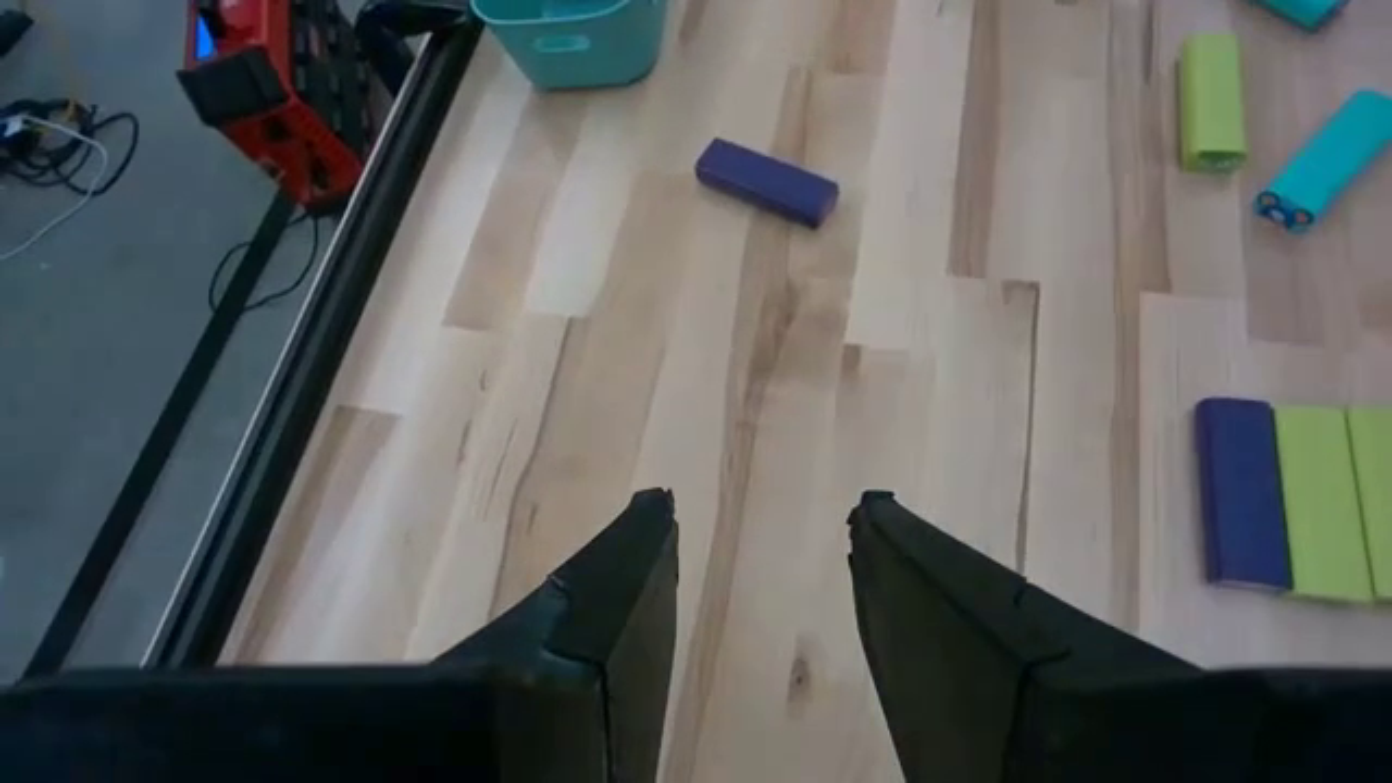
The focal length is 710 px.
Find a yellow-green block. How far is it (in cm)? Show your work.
Location: (1332, 575)
Opposite edges: (1310, 407), (1335, 599)
Size in pixels = √((1335 − 1310)² + (599 − 407)²) = 194 px
True size ≈ 7.5 cm
Depth = focal length × true size ÷ size in pixels = 710 × 7.5 ÷ 194 = 27.4 cm
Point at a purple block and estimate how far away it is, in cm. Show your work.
Location: (742, 172)
Opposite edges: (701, 156), (832, 208)
Size in pixels = √((832 − 701)² + (208 − 156)²) = 141 px
True size ≈ 7.9 cm
Depth = focal length × true size ÷ size in pixels = 710 × 7.9 ÷ 141 = 39.8 cm
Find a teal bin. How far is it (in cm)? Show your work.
Location: (577, 42)
Opposite edges: (503, 44), (660, 44)
Size in pixels = 660 − 503 = 157 px
True size ≈ 9.1 cm
Depth = focal length × true size ÷ size in pixels = 710 × 9.1 ÷ 157 = 41.2 cm
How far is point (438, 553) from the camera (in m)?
0.341
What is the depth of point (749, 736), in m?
0.287
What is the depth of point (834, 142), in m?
0.391
